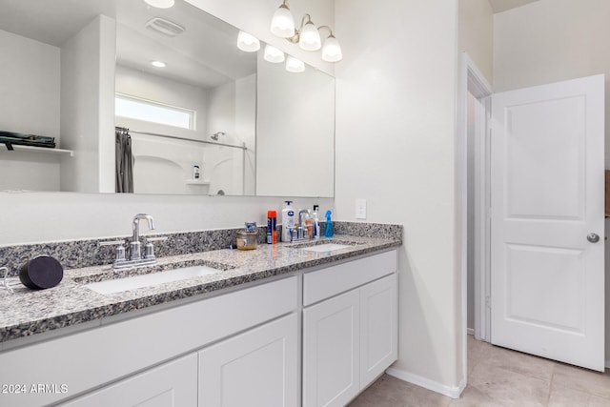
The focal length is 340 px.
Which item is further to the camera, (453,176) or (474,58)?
(474,58)

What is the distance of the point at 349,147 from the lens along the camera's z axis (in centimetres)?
228

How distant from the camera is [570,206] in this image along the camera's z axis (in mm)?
2264

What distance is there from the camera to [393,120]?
2.07 metres

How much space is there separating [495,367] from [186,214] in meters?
2.20

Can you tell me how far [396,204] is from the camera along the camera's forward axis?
2.05 m

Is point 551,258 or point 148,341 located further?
point 551,258

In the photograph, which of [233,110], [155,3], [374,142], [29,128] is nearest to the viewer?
[29,128]

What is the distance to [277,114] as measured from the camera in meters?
2.06

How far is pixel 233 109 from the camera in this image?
1.76m

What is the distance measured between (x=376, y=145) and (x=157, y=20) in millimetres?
1359

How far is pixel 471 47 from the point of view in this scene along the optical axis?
2148 mm

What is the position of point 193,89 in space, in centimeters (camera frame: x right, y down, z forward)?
(-53, -54, 159)

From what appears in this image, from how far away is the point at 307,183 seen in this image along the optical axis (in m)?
2.21

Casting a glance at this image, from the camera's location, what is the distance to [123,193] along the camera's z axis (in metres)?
1.34

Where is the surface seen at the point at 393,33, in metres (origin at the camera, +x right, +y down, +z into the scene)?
(0.55, -1.06, 2.09)

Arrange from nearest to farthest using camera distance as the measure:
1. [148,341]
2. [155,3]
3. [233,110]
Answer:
1. [148,341]
2. [155,3]
3. [233,110]

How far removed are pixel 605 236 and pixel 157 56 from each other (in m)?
2.91

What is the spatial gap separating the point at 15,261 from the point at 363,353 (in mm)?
1476

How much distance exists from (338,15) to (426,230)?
1606 millimetres

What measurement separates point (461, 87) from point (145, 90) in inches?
65.7

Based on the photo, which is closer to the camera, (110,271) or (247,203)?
(110,271)

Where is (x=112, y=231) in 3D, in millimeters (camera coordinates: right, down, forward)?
(-747, 107, 1306)
